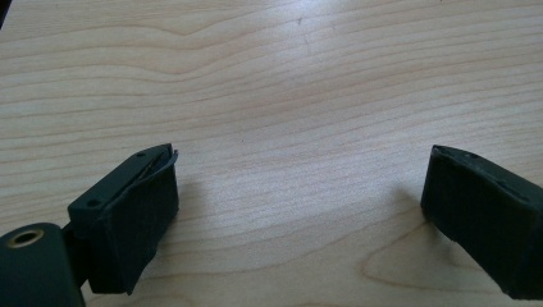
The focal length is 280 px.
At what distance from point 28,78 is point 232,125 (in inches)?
3.95

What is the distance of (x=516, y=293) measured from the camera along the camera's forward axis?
62mm

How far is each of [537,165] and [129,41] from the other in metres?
0.185

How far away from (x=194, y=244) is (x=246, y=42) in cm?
9.6

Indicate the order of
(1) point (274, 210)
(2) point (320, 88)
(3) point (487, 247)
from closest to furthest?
1. (3) point (487, 247)
2. (1) point (274, 210)
3. (2) point (320, 88)

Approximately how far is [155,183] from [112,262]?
0.022 metres

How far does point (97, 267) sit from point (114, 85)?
91 mm

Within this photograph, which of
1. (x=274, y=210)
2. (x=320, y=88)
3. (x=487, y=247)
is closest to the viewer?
(x=487, y=247)

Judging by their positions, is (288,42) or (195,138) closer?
(195,138)

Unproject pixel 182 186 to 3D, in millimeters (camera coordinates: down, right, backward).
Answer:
(12, -34, -105)

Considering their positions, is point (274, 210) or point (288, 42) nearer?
point (274, 210)

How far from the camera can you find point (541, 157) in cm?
10.7

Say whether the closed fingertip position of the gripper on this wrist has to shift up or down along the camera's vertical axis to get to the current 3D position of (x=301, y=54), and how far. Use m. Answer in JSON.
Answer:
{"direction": "up", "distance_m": 0.049}

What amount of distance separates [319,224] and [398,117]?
58 mm

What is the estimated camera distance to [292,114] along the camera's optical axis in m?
0.118

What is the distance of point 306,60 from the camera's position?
0.428 feet

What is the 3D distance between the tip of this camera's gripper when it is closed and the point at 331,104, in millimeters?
29

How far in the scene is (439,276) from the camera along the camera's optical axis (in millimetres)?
90

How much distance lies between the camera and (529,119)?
0.377 ft

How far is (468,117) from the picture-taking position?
4.56 inches

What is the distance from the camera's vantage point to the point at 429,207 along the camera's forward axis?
0.311ft

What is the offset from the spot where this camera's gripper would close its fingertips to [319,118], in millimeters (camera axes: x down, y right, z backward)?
(-17, 10, -5)

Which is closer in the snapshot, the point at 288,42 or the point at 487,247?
the point at 487,247

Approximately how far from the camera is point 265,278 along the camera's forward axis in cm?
9.0

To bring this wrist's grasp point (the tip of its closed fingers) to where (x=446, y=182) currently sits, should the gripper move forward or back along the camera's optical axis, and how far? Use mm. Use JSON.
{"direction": "back", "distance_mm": 32}

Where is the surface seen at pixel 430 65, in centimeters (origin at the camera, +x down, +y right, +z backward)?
(-4.1, 7.4, -12.8)

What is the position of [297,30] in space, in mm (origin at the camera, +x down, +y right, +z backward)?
(-62, 13, -139)
